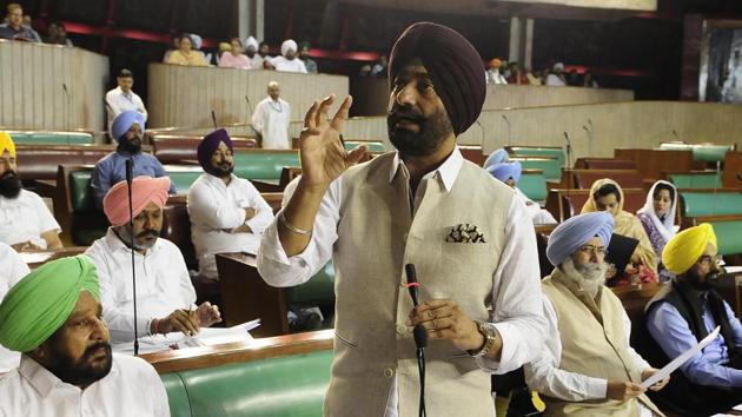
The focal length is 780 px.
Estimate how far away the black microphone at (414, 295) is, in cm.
103.8
